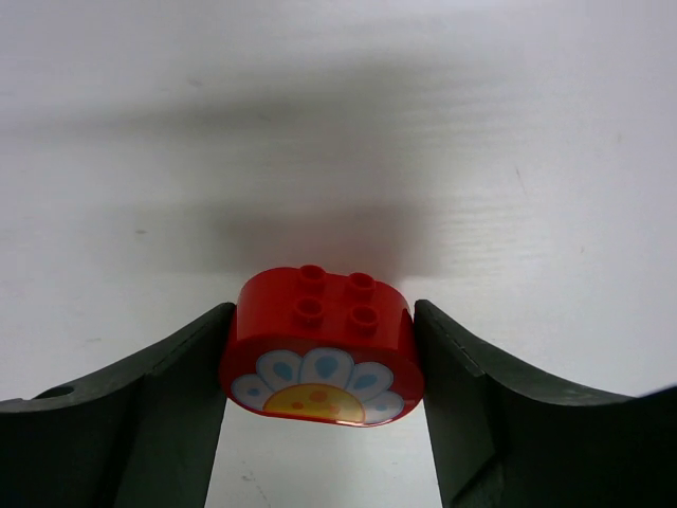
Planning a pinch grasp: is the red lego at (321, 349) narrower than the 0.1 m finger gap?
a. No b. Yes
b
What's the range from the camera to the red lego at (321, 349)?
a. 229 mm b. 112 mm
b
